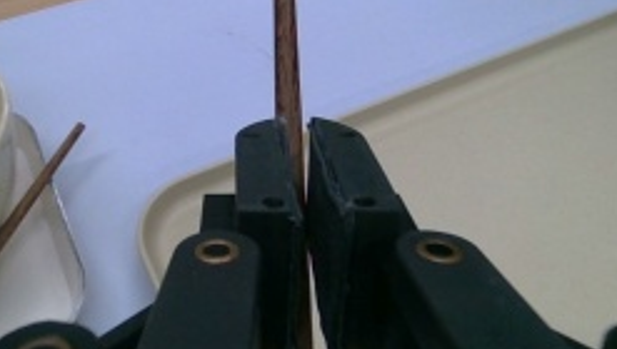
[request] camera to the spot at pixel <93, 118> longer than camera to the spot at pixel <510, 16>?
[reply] No.
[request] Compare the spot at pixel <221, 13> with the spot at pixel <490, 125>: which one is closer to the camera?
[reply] The spot at pixel <490, 125>.
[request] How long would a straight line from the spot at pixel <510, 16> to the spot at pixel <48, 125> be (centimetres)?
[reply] Around 31.8 centimetres.
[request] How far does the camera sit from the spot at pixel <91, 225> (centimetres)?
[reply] Around 25.0 centimetres.
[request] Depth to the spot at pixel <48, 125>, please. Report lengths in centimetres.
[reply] Around 29.1 centimetres.
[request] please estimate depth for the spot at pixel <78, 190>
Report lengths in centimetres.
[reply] Around 26.3 centimetres.
